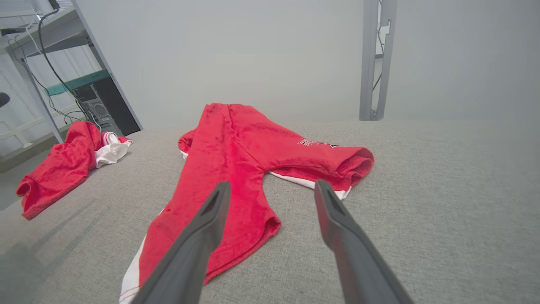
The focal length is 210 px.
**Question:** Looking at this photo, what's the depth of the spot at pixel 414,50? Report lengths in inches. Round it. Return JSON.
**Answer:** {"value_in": 20}

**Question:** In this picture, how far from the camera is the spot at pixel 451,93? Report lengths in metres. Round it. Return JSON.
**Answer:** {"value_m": 0.52}

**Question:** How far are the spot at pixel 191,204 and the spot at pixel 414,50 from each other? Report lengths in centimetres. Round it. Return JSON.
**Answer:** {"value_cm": 62}

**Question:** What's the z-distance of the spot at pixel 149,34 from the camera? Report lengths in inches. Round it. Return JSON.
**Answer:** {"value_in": 27}

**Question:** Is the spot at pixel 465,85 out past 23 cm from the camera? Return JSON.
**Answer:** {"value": true}

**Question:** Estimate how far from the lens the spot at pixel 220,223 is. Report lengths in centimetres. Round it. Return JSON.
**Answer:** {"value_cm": 9}

